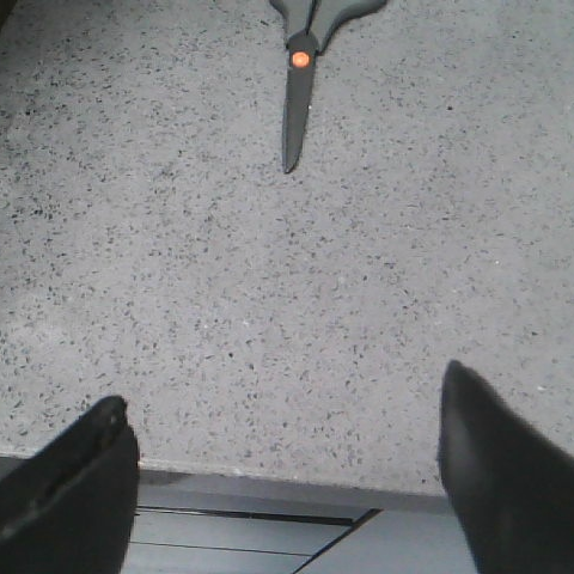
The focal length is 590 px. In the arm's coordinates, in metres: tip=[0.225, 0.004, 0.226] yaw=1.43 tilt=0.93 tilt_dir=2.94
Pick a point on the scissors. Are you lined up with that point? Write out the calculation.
Scissors: at (313, 20)
Spot straight below the gripper: (271, 537)
Offset right in the picture ≈ 0.028 m
Offset up in the picture ≈ 0.289 m
Picture right, in the arm's axes = (cos(yaw), sin(yaw)) = (cos(1.43), sin(1.43)) = (0.140, 0.990)
Picture up, in the arm's axes = (-sin(yaw), cos(yaw)) = (-0.990, 0.140)
Move = offset right × picture right + offset up × picture up = 0.028 × (0.140, 0.990) + 0.289 × (-0.990, 0.140) = (-0.282, 0.068) m
Goal = tip + move = (0.225, 0.004) + (-0.282, 0.068) = (-0.057, 0.072) m
Distance to move = √((-0.282)² + 0.068²) = 0.290 m
Lined up (within 0.02 m)? 0.290 ≥ 0.02, so no
